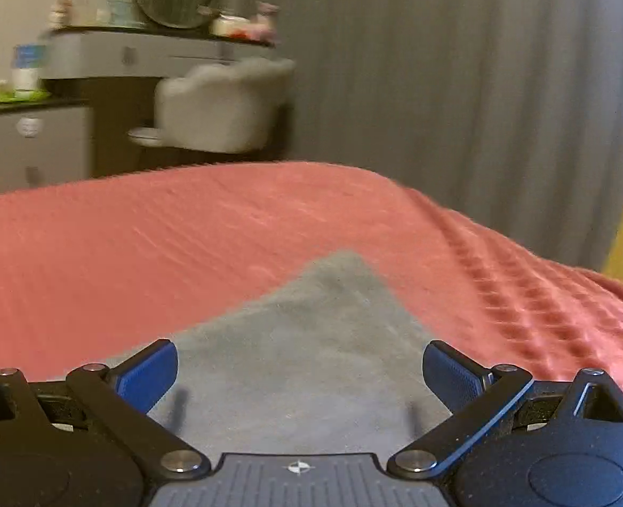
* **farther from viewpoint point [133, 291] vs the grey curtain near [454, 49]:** grey curtain near [454, 49]
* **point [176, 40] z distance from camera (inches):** 51.0
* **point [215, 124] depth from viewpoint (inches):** 50.7
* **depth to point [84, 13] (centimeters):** 127.0
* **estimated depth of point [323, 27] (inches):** 57.1
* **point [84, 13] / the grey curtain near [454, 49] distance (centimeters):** 146.8
